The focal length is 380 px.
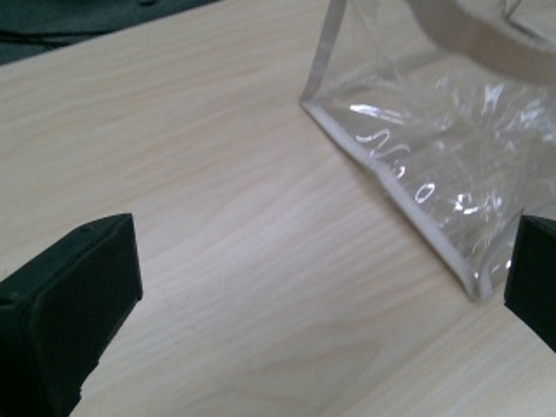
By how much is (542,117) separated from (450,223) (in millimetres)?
140

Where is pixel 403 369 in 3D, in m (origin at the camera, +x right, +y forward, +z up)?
(0.071, 0.210, -0.091)

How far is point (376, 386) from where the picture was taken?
20.6 centimetres

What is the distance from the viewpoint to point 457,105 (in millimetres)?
311

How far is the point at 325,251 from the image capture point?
24.8cm

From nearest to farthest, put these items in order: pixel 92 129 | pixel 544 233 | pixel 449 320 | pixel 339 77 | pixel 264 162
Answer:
1. pixel 544 233
2. pixel 449 320
3. pixel 264 162
4. pixel 92 129
5. pixel 339 77

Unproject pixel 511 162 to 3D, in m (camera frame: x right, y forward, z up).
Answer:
(0.177, 0.279, 0.035)

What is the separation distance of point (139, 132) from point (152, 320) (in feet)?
0.501

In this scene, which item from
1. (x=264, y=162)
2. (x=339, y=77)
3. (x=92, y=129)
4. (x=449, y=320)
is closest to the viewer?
(x=449, y=320)

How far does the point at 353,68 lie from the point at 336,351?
9.63 inches

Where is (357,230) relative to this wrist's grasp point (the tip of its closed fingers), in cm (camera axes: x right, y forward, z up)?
(4.1, 14.1, -0.7)

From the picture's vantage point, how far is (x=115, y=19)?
1.452 m

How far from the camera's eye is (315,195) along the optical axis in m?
0.270

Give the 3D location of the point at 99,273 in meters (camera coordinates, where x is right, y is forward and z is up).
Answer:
(-0.034, 0.074, -0.013)

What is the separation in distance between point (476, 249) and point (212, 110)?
22.6cm

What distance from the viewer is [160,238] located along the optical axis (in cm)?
25.5

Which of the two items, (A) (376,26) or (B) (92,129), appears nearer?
(B) (92,129)

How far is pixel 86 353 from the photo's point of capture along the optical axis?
0.069m

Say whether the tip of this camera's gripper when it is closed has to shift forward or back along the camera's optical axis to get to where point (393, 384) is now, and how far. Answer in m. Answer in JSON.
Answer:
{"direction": "forward", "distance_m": 0.093}

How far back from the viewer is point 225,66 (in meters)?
0.343

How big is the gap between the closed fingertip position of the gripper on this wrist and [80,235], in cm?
6.4

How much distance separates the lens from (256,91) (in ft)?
1.071

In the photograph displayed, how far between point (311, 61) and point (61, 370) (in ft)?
1.087

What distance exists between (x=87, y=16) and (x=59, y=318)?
1.738 metres

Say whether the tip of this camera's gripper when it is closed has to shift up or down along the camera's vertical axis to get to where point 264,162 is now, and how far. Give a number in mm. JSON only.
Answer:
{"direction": "up", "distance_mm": 42}

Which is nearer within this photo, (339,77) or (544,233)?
(544,233)

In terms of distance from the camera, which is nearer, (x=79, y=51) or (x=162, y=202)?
(x=162, y=202)
